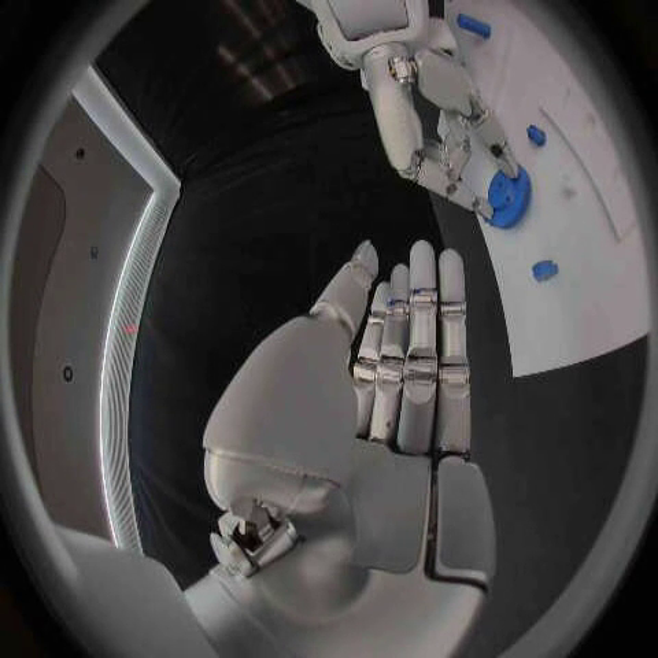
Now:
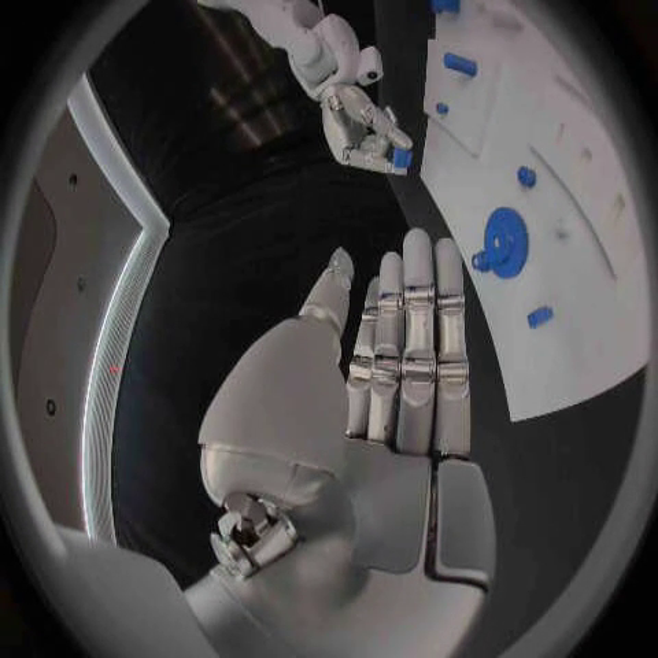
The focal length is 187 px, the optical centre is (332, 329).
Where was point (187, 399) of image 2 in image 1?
[200, 351]
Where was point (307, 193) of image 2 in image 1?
[321, 148]
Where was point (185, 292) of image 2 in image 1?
[198, 249]
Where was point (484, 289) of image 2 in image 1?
[493, 242]
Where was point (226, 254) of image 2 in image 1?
[238, 209]
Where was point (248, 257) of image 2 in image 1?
[261, 211]
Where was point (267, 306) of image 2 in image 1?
[280, 258]
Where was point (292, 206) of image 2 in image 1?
[305, 160]
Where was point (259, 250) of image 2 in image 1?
[272, 204]
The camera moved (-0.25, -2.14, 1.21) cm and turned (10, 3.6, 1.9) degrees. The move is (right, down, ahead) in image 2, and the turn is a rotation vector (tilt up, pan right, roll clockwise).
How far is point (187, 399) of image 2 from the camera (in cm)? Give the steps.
Same point in image 1: (200, 351)
Lens distortion: too large to triangulate
Depth by eye ≈ 61.3 cm
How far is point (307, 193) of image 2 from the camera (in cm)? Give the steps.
Same point in image 1: (321, 148)
Lens distortion: too large to triangulate
Depth by eye ≈ 103.2 cm
